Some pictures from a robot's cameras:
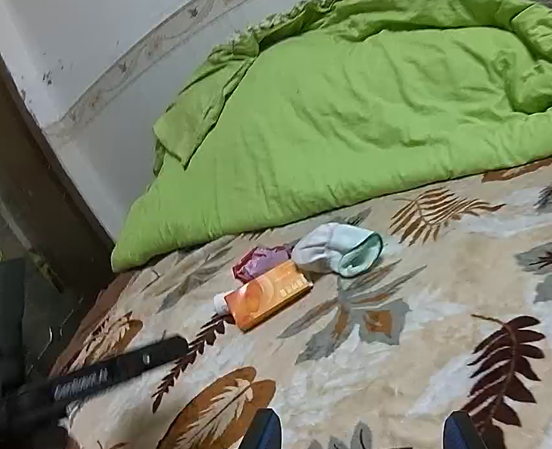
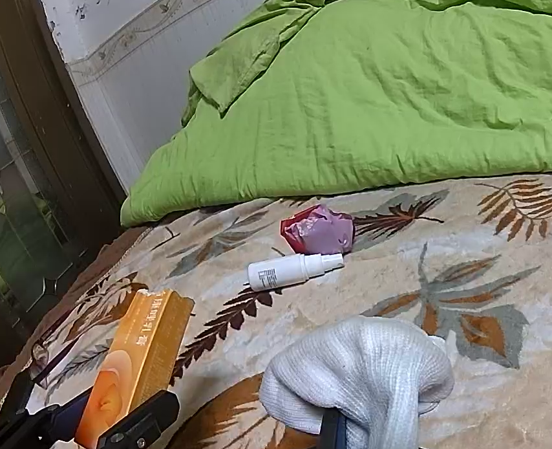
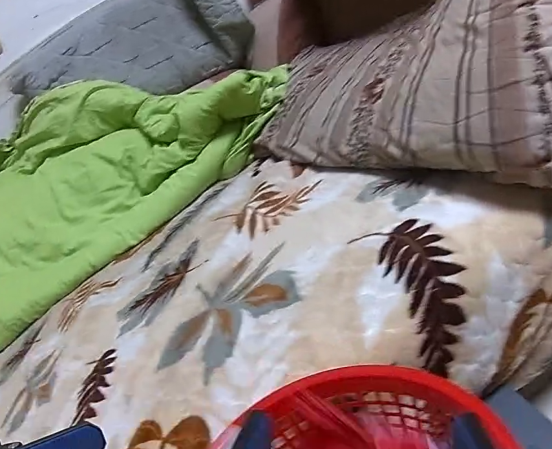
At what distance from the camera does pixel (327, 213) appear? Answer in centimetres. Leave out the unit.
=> 45.4
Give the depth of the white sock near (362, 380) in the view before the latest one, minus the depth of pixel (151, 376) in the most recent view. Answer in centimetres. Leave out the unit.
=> -23.5
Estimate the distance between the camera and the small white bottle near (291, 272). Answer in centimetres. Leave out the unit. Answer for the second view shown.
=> 40.0
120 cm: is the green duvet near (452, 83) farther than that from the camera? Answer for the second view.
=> no
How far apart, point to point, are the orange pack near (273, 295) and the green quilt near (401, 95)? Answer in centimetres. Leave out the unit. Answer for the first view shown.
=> 43.1
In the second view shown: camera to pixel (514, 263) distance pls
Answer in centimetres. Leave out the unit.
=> 29.2
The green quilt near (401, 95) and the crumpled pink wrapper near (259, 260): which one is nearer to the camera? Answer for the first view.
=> crumpled pink wrapper
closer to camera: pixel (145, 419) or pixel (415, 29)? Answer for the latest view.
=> pixel (145, 419)
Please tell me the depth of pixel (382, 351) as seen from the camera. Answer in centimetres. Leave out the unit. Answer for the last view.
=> 27.0
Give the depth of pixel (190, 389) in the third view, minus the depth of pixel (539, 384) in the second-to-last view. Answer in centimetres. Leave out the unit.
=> 12.5
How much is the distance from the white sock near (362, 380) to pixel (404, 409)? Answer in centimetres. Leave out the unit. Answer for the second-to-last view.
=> 2.0
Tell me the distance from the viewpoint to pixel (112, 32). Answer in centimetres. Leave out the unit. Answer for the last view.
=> 91.1
